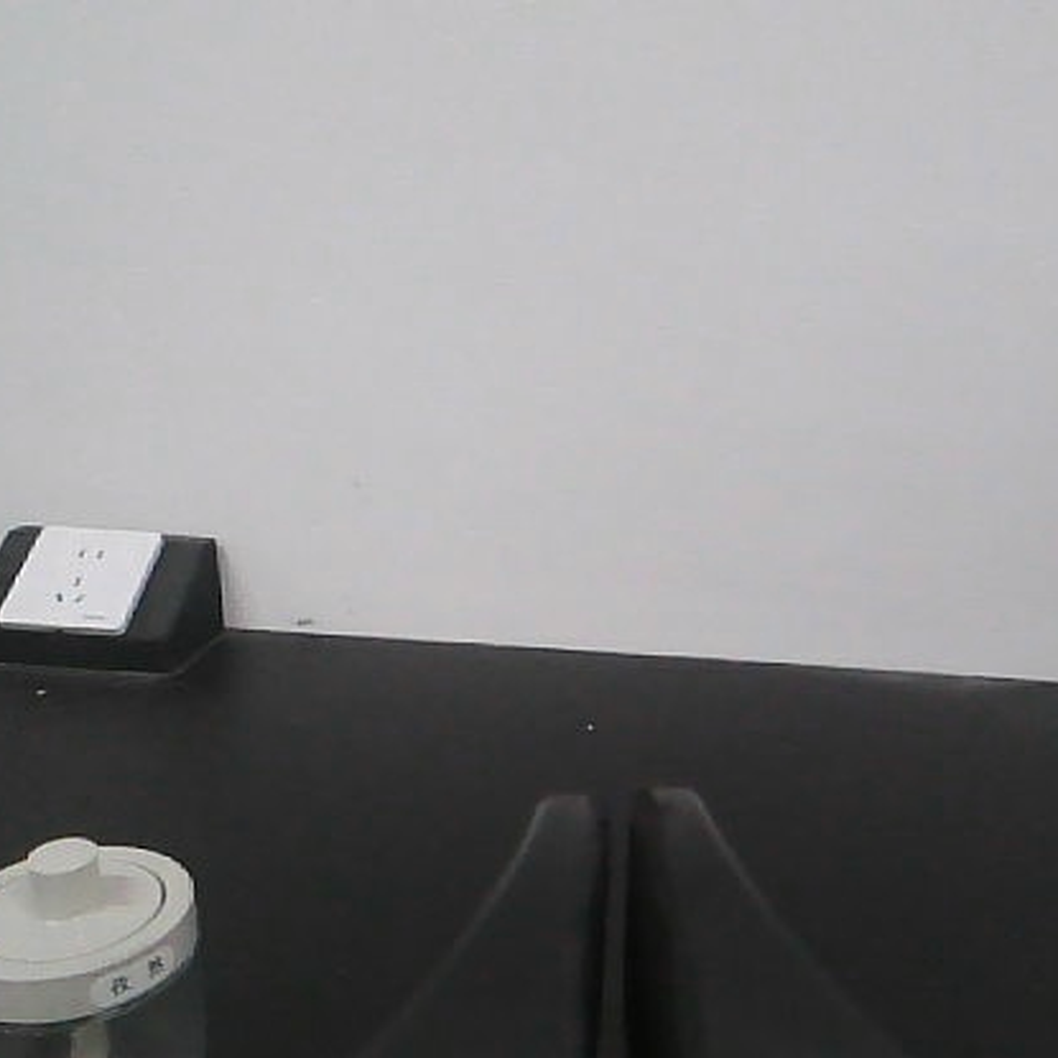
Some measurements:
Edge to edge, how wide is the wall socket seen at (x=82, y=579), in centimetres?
Approx. 8.5 centimetres
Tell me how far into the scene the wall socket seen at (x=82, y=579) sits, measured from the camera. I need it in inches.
Approx. 33.4 inches
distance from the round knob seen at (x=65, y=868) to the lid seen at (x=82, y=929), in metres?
Approx. 0.020 metres
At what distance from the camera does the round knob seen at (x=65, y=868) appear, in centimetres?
Approx. 41.4 centimetres
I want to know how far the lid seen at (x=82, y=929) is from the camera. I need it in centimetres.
Approx. 41.1 centimetres
